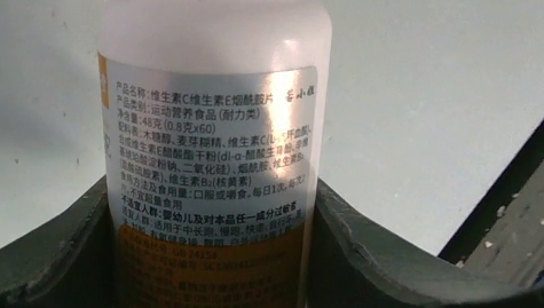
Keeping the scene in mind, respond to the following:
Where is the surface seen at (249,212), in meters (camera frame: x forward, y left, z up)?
(0.097, 0.005, -0.011)

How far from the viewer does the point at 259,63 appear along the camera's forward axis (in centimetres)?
8.6

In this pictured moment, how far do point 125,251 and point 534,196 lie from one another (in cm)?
24.1

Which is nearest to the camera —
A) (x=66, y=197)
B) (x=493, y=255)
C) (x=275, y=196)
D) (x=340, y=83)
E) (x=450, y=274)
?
(x=450, y=274)

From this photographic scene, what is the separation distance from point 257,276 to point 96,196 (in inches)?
1.73

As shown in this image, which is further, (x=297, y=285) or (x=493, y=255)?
(x=493, y=255)

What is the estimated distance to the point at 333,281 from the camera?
0.092 metres

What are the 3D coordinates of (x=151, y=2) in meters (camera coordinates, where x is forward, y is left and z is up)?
(0.085, 0.022, 0.027)

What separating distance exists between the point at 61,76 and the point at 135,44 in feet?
0.277

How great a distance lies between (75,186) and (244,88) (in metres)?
0.107

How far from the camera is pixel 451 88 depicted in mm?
232

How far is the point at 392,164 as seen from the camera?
0.230m

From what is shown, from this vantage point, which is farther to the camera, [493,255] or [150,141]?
[493,255]

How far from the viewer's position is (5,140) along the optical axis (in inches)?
6.08

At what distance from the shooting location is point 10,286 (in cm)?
6.5

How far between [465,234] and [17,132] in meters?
0.216

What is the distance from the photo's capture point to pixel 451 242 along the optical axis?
0.261 m

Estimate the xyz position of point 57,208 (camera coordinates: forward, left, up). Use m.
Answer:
(0.169, 0.076, -0.020)

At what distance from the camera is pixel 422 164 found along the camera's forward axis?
23.7 cm

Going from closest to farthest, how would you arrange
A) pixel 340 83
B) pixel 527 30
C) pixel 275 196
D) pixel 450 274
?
1. pixel 450 274
2. pixel 275 196
3. pixel 340 83
4. pixel 527 30

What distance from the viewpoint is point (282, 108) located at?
9.2 cm

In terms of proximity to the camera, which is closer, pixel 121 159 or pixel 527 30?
pixel 121 159
